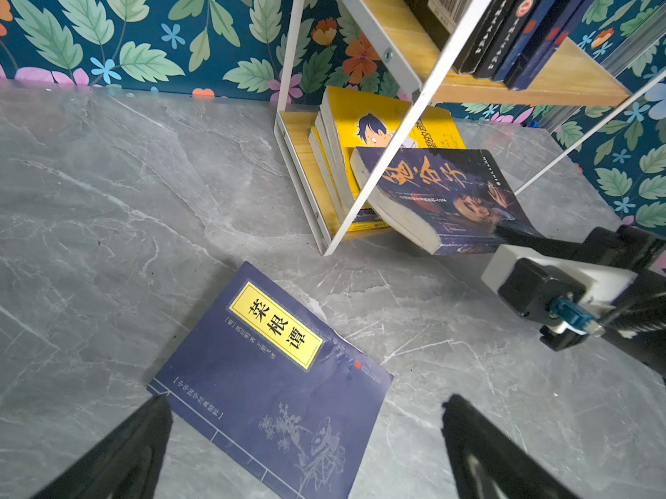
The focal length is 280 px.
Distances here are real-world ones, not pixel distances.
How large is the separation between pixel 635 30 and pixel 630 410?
0.698m

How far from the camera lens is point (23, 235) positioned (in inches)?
9.28

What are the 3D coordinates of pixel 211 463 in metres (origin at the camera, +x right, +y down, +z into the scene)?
(-0.096, 0.158, 0.210)

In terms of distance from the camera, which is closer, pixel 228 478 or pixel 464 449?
pixel 464 449

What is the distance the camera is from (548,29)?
0.597 ft

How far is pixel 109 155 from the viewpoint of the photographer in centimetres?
30.5

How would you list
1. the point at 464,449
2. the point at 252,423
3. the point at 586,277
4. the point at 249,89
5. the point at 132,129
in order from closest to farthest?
the point at 464,449, the point at 586,277, the point at 252,423, the point at 132,129, the point at 249,89

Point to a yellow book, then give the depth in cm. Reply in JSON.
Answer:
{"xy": [383, 116], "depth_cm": 36.4}

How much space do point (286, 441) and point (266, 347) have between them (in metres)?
0.074

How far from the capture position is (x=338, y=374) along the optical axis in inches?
10.45

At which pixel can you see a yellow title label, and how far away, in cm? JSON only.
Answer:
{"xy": [276, 324], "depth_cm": 26.3}

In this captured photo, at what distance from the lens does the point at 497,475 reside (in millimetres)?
71

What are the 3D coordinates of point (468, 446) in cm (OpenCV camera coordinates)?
(3.8, 5.3, 8.3)

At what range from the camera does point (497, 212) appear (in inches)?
12.27

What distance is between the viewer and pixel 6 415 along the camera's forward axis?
180 mm

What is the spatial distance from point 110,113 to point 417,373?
47.1cm

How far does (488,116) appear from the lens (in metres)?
0.699

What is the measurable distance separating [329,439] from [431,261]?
0.815ft

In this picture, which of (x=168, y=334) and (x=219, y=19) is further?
(x=219, y=19)
